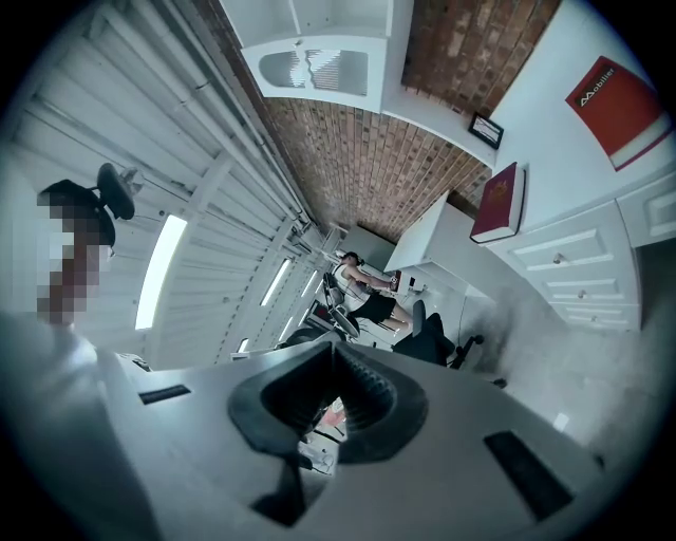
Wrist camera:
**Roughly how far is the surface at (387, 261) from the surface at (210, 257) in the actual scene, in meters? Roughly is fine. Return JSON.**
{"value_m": 2.71}

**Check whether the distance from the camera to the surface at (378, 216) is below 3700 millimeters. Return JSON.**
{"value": true}

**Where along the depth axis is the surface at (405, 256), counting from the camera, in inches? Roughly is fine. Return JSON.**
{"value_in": 56}

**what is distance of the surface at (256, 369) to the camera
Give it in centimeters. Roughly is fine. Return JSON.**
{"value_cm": 7}

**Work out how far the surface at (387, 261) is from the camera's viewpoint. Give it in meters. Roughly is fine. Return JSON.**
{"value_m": 2.50}

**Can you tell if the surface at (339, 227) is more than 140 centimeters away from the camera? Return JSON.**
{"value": true}

